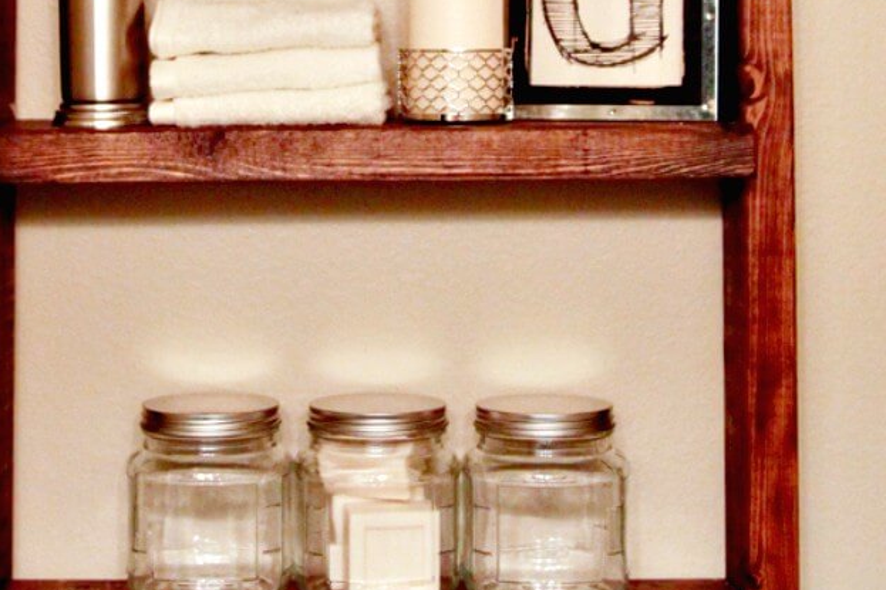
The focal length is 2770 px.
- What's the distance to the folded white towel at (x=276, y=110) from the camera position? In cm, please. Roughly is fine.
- The folded white towel at (x=276, y=110) sits about 177 centimeters away.
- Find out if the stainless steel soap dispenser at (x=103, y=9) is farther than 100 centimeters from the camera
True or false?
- True.
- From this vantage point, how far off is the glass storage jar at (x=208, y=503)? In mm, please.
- Estimated at 1809 millimeters.
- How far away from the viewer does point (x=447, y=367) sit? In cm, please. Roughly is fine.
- Looks like 189 centimeters.
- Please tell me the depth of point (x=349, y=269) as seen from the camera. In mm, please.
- That's 1891 millimeters.
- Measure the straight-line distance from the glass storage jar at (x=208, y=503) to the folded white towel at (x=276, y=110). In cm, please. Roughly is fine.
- About 27 centimeters apart.
